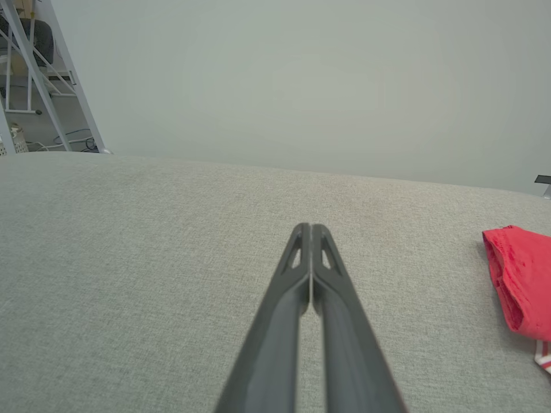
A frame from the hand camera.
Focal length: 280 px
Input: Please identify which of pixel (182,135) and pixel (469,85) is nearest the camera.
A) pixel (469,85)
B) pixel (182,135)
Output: A
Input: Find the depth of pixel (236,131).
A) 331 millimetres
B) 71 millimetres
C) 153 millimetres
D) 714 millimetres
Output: D
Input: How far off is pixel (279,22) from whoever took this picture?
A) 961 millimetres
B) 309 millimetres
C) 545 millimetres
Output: C
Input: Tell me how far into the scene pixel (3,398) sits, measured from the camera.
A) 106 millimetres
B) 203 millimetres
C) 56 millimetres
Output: B
